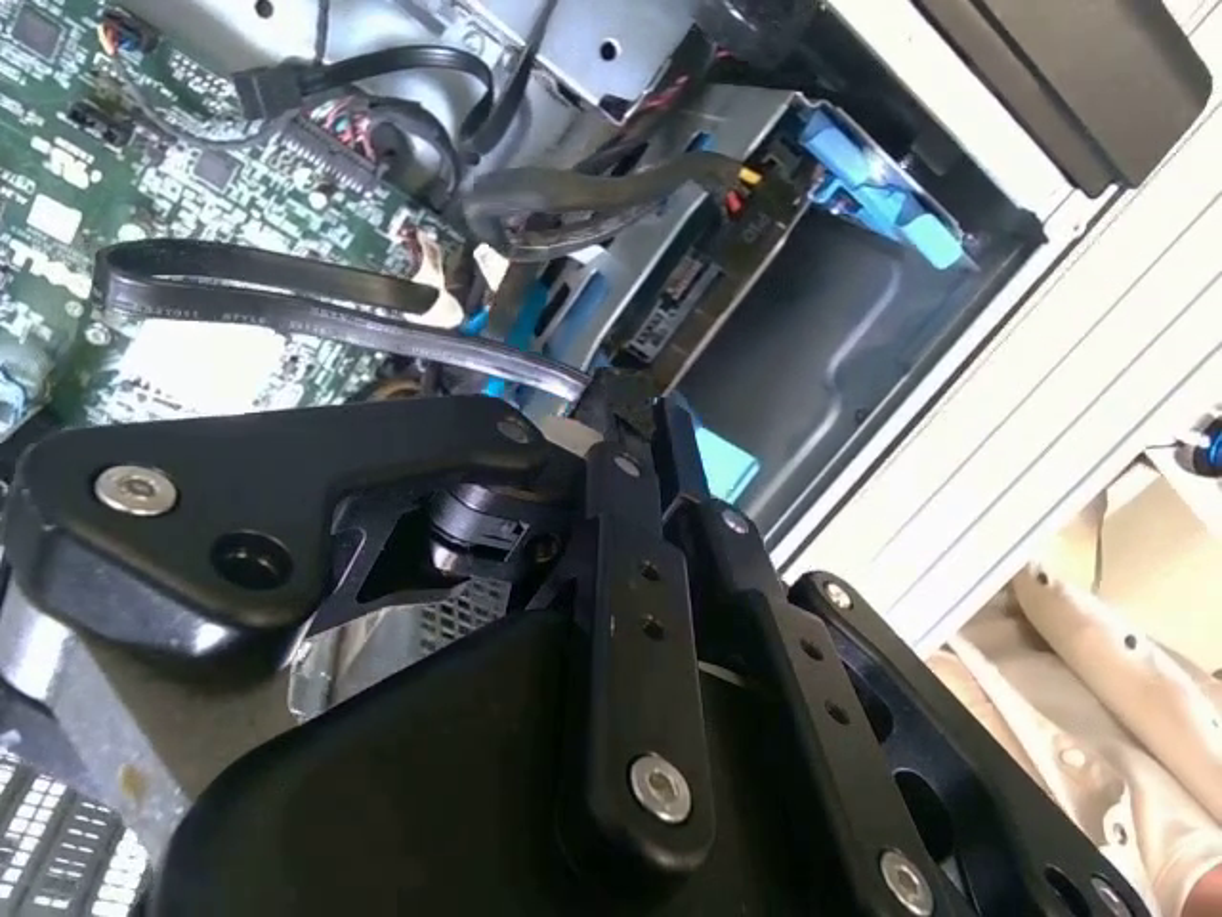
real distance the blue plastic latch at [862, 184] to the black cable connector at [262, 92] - 18.2 cm
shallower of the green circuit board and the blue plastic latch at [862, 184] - The blue plastic latch
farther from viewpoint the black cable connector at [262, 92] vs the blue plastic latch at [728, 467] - The black cable connector
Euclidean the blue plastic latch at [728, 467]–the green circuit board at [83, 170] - 24.0 cm
